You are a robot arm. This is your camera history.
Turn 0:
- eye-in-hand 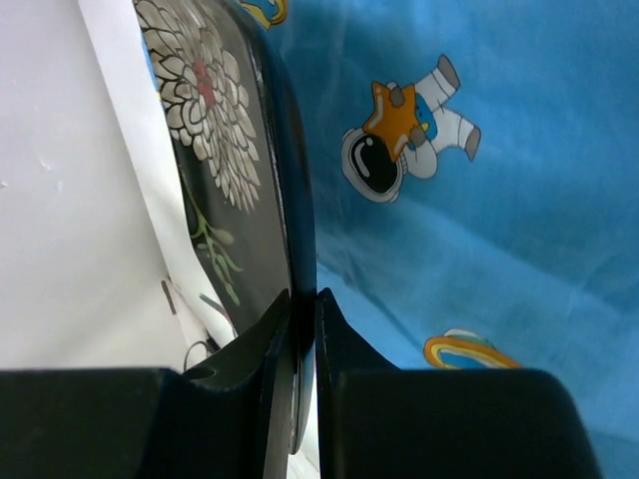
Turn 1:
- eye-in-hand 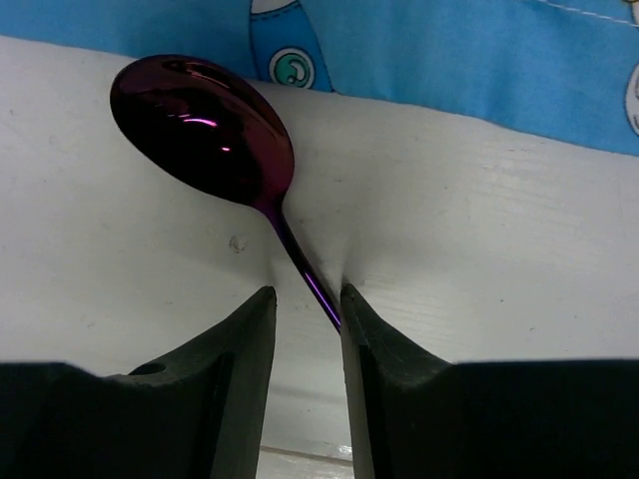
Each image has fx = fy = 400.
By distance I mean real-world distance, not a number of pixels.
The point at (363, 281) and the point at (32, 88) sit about 0.12m from each other.
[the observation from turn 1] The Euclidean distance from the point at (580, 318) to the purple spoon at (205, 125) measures 0.15m.
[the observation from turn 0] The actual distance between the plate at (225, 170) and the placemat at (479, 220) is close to 0.14m.
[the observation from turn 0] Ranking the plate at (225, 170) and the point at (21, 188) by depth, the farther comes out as the point at (21, 188).
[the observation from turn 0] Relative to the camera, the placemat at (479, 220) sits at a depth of 0.14m.
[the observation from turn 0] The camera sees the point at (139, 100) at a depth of 0.47m.
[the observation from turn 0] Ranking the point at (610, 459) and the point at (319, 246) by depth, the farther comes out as the point at (319, 246).
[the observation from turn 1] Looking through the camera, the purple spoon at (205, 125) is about 0.09m away.
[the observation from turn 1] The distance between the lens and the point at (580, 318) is 0.15m.
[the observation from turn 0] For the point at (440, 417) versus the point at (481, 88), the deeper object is the point at (481, 88).
